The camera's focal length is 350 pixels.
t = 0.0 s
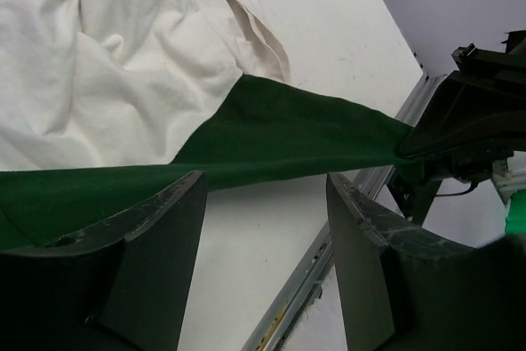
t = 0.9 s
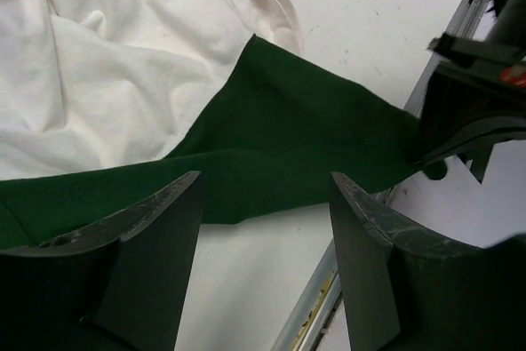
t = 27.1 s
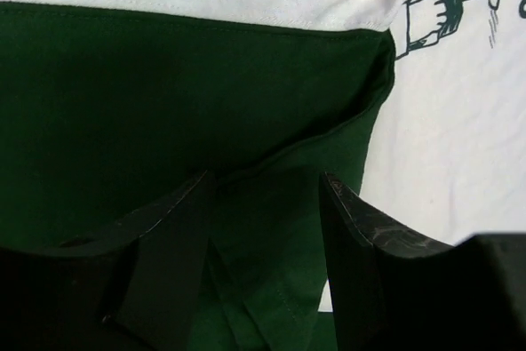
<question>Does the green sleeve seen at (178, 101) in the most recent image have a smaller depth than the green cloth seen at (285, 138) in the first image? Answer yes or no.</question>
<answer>yes</answer>
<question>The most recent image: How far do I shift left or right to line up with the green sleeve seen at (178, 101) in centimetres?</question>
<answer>3.7 to the left</answer>
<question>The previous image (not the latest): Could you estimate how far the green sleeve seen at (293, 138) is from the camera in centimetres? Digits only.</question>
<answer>34.5</answer>
